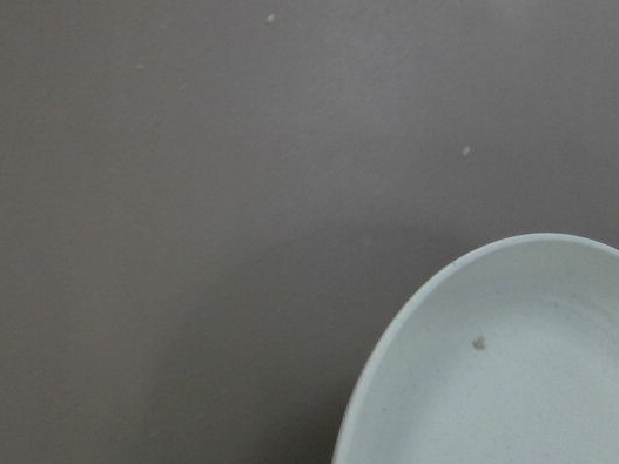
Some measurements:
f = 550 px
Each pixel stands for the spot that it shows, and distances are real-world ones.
What's the straight distance from point (546,311) over to point (99,260)?
=> ~17.8 cm
Quick one: depth of point (269,357)?
=> ~22.0 cm
how far away is point (269,357) from point (598,352)
=> ~13.7 cm
